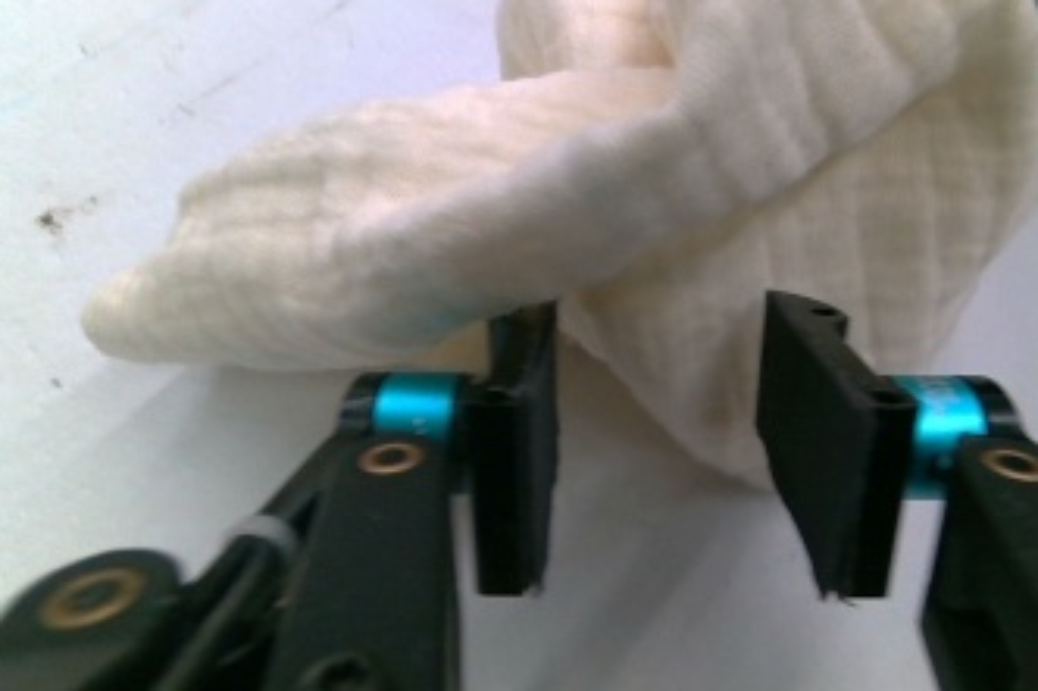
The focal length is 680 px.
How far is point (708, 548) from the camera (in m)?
0.13
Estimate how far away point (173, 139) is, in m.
0.17
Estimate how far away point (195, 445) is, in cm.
13.4
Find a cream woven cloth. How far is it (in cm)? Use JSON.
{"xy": [761, 126], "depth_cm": 9.4}
